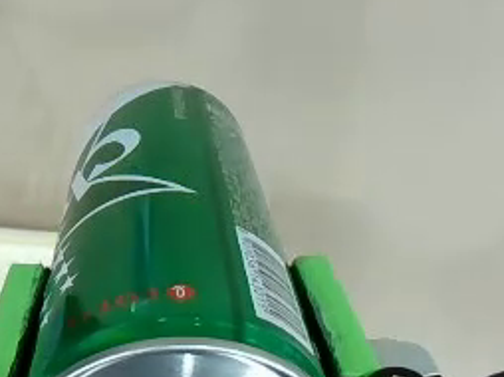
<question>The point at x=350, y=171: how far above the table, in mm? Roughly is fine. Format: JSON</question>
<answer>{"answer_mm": 0}</answer>
